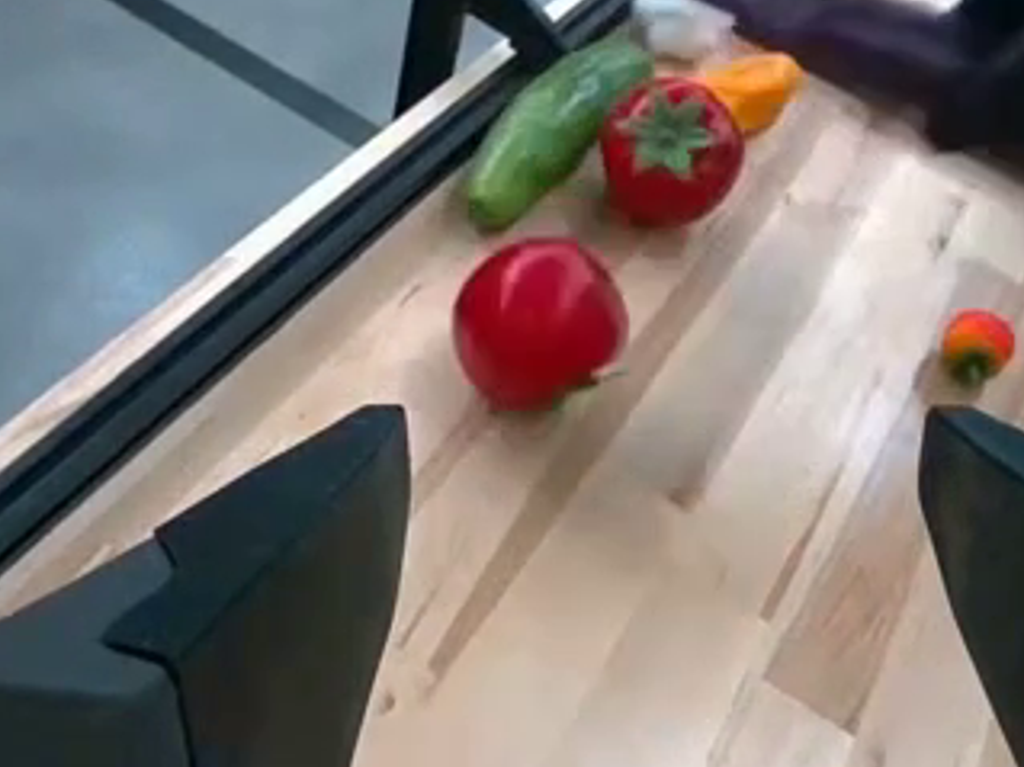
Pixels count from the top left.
- To set a block down between the orange carrot and the green cucumber in the image, which side of the green cucumber should it go on, right or left?
- Right.
- Would the red tomato @ (x=669, y=149) be in the half of this photo touching the neighbouring image if the neighbour went on the right?
- Yes.
- Suppose the lens faces south horizontally: is the orange carrot more to the west or east of the image centre?
- West.
- Is the claim 'the red tomato @ (x=669, y=149) is not on the right side of the photo' correct?
- No.
